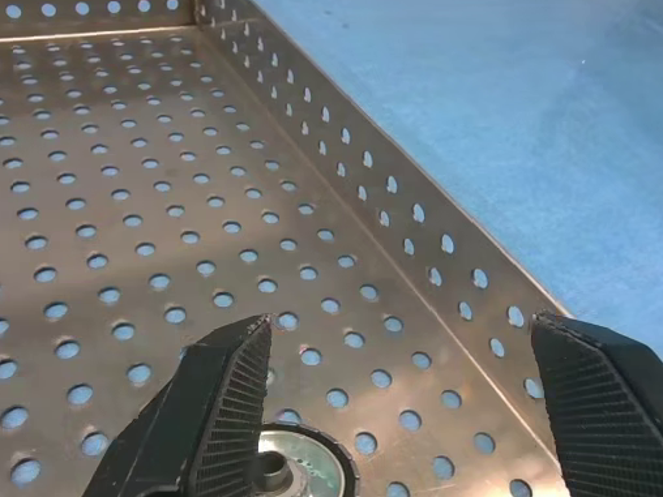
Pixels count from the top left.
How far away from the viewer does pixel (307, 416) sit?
14 centimeters
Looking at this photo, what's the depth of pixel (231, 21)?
26 centimeters
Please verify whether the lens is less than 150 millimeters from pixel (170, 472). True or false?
true
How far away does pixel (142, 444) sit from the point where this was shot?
6 centimeters
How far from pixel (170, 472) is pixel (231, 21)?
25 centimeters
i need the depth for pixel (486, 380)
16 centimeters
